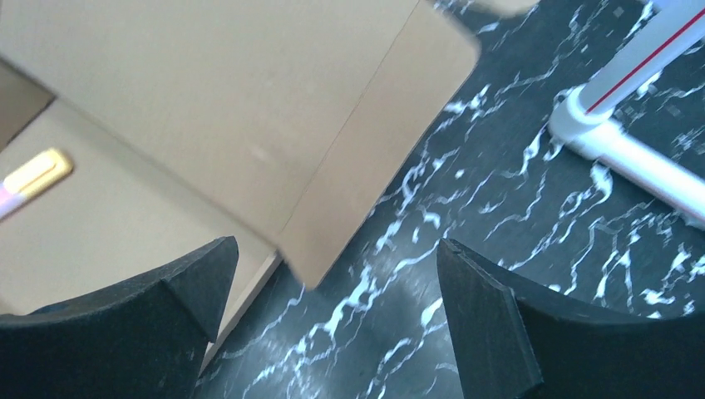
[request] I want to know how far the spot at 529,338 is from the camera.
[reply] approximately 0.074 metres
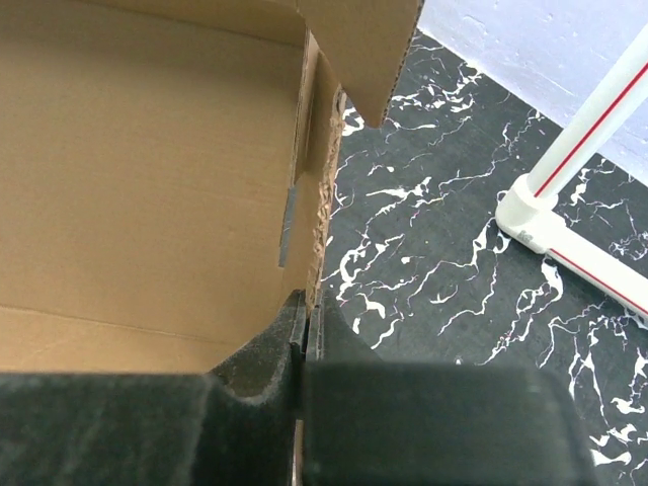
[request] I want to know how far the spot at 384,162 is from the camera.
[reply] approximately 0.385 metres
